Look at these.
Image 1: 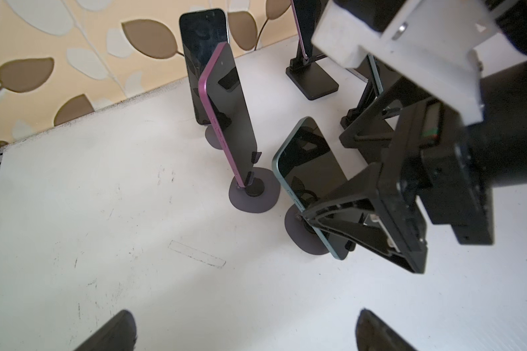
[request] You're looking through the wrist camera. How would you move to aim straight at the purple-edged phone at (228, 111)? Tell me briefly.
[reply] Correction is 1.6 centimetres to the left and 5.8 centimetres up.
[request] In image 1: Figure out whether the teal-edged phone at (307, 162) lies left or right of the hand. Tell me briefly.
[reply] That's right.
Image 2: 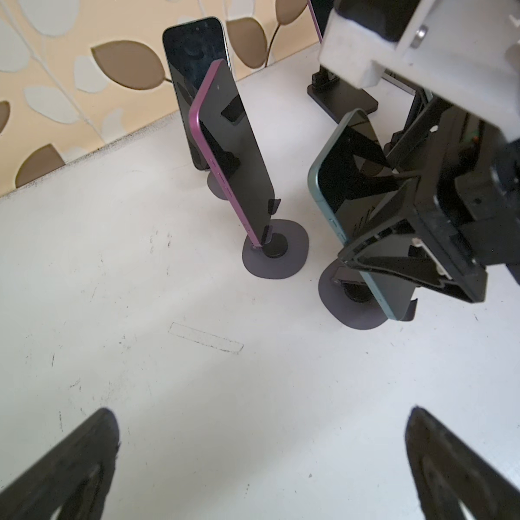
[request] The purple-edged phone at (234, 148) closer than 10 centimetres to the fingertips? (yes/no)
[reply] No
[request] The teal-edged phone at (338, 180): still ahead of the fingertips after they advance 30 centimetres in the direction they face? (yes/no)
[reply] No
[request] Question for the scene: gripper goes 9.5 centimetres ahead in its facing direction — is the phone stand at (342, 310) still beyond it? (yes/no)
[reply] Yes
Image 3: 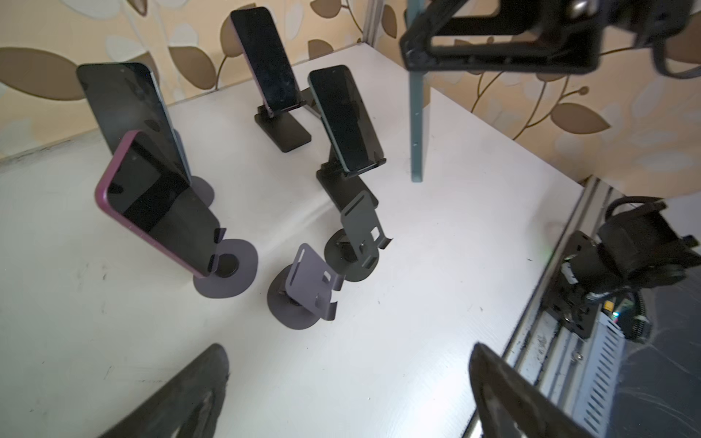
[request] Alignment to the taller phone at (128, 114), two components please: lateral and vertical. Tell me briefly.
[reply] Adjust 26.0 centimetres to the left and 6.1 centimetres up.
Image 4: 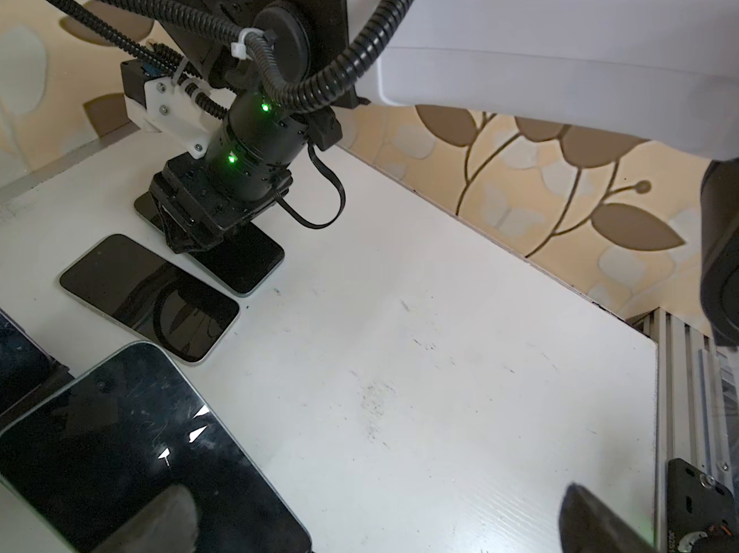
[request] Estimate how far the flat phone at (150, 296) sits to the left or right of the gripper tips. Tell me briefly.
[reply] Around 20.9 centimetres to the left.
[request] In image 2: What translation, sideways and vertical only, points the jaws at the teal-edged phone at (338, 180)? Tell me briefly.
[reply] Shift 4.9 centimetres to the right and 4.7 centimetres up.
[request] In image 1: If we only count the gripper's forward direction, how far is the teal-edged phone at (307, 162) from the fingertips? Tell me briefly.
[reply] Roughly 14.5 centimetres.
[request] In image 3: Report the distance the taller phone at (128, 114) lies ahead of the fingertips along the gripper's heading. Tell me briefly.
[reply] The taller phone at (128, 114) is 25.4 centimetres ahead.
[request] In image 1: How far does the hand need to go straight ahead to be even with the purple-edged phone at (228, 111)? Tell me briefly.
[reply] Looks like 18.1 centimetres.
